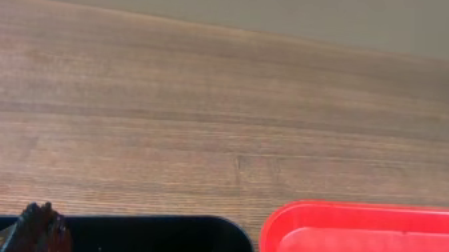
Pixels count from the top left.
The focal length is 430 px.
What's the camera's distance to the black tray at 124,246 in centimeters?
25.5 cm.
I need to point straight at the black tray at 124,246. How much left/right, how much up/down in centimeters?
9.3 cm left / 12.8 cm down.
